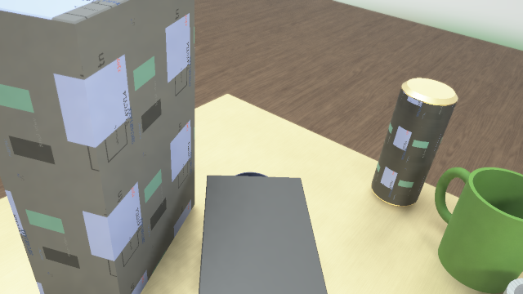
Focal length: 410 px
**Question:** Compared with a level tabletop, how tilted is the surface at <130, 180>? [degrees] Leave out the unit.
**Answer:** 90

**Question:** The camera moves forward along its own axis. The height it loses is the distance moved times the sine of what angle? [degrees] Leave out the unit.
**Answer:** 34

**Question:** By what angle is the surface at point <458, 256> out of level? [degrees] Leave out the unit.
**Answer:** 88

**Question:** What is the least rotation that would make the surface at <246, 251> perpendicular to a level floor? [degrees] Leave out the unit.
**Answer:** 90

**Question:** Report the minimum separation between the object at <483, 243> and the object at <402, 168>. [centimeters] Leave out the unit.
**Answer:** 1.6

